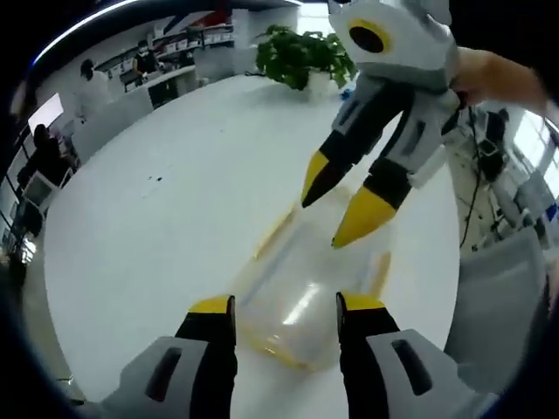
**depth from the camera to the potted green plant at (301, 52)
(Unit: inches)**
16.2 in

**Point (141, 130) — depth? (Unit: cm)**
50.2 cm

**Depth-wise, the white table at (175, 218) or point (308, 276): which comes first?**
point (308, 276)

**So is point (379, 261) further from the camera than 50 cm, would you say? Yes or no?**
no

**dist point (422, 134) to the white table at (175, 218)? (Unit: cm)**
32.1 cm

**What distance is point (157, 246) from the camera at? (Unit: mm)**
231 mm

